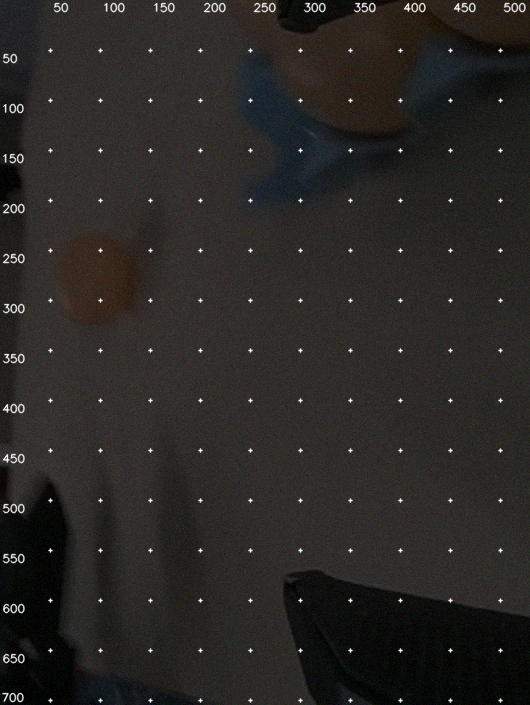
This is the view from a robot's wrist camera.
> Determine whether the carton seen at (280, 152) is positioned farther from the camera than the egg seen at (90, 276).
no
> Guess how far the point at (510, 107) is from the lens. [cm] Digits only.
20.6
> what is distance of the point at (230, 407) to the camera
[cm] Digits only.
32.1
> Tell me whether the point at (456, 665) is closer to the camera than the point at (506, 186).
yes
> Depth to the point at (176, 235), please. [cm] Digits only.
38.8
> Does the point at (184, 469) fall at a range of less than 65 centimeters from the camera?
yes
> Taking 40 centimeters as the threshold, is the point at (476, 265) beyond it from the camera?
no
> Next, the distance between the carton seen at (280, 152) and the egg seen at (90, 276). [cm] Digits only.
17.8
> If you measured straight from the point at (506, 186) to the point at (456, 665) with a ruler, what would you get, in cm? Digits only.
15.4
